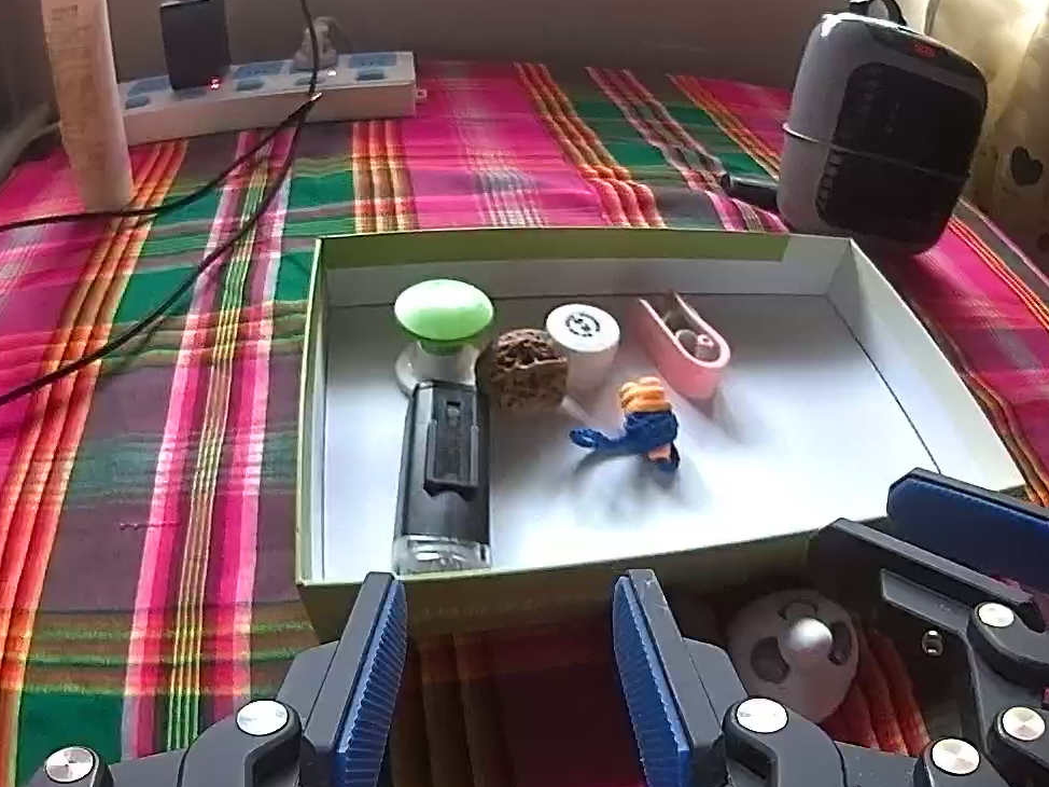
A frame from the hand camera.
Pushing the white cap located at <582, 339> to the white round disc moves it, in depth from the camera, closer
The side of the image the pink clip must move toward to reach the green-capped knob is the left.
The side of the image the tray located at <563, 589> must move toward to reach the white round disc is the right.
